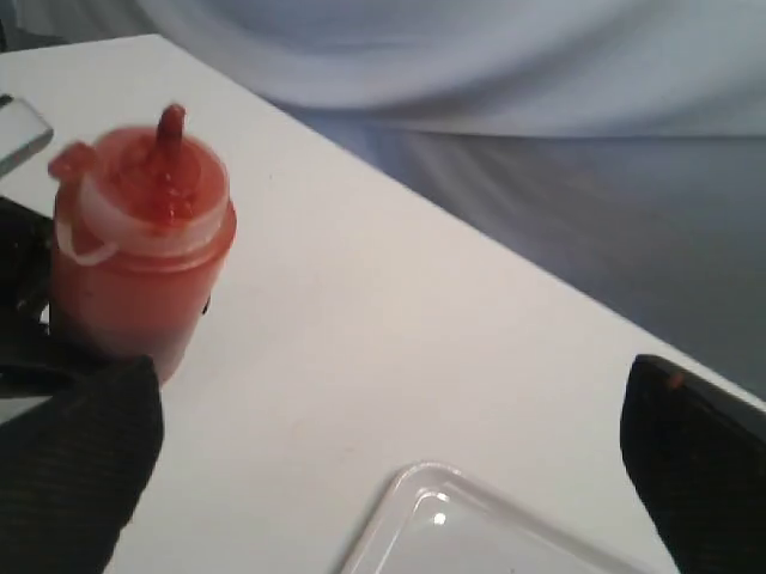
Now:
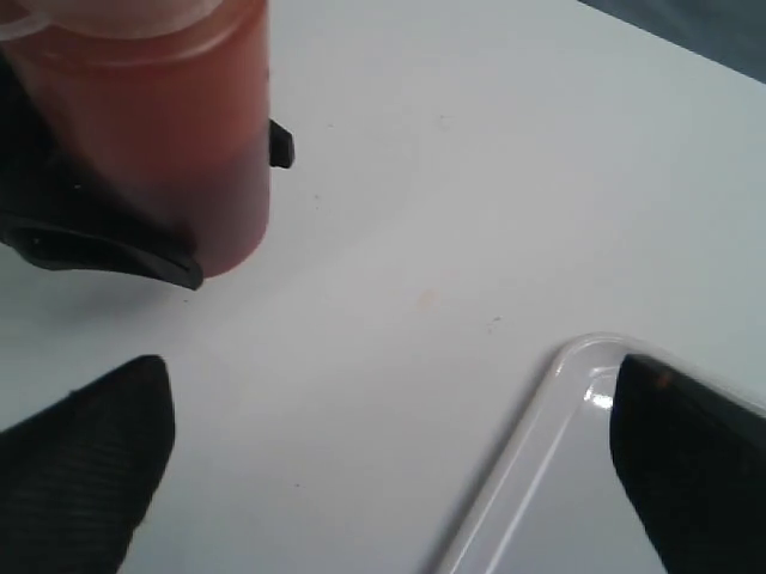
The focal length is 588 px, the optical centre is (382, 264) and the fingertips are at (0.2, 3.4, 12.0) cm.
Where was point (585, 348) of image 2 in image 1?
[417, 471]
